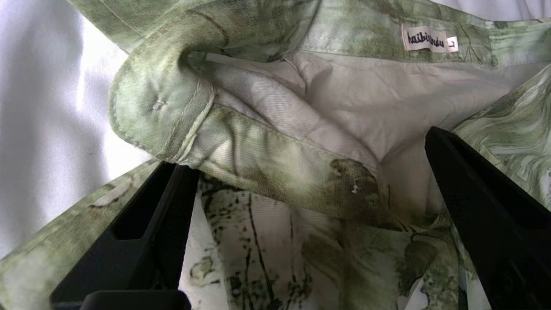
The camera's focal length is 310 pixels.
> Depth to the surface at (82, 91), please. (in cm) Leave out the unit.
12.0
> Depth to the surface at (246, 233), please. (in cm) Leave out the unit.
9.2
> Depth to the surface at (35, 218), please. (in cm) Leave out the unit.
11.2
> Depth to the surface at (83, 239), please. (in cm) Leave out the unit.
10.7
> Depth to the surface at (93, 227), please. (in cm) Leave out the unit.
11.0
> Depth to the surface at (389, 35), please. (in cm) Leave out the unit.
17.8
